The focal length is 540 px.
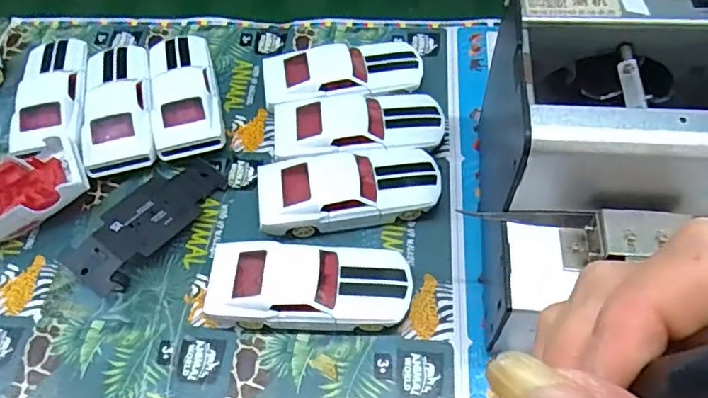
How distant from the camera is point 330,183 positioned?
0.373 meters

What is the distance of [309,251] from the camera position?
0.346m

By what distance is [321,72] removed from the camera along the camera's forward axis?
42.9 cm

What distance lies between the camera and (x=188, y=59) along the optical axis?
1.493ft

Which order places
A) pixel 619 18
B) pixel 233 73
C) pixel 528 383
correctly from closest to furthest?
pixel 528 383, pixel 619 18, pixel 233 73

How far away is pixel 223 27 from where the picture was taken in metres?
0.510

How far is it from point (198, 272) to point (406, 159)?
0.557ft

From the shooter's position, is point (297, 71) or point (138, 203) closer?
point (138, 203)

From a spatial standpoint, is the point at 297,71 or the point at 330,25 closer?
the point at 297,71

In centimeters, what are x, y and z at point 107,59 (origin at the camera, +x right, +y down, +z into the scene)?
(-21.0, -11.9, 46.0)

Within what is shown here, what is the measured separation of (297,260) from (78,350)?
15.9cm

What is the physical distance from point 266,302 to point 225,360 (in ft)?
0.169

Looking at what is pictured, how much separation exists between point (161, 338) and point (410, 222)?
0.188m

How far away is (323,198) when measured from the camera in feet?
1.213

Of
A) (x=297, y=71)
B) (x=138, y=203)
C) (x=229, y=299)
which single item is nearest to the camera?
(x=229, y=299)

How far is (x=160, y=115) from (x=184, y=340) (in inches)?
6.91

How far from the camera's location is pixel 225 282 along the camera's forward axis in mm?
345

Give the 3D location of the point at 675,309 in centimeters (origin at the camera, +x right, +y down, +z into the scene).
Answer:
(6.7, 2.3, 11.2)

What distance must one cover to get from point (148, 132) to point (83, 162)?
0.169 feet

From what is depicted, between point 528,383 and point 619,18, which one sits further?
point 619,18

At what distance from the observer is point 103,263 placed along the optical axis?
0.364 m

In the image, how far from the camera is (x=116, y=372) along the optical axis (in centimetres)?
34.8

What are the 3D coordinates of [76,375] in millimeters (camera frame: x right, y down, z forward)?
(-179, 114, 348)
